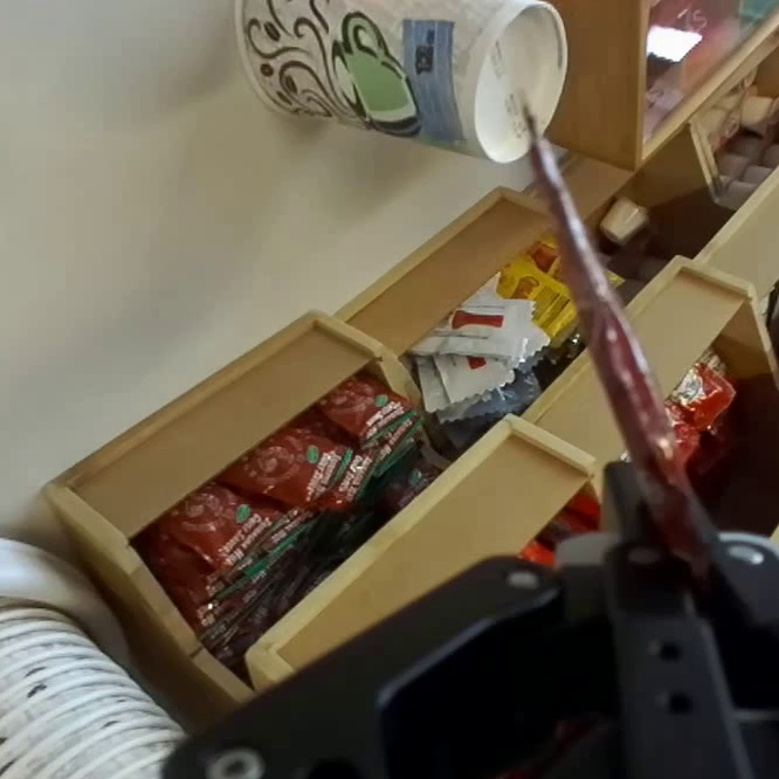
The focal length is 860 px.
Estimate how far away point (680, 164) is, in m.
0.648
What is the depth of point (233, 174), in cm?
37.8
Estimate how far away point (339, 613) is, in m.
0.338
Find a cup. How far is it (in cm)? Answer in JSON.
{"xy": [427, 71], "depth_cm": 31.3}
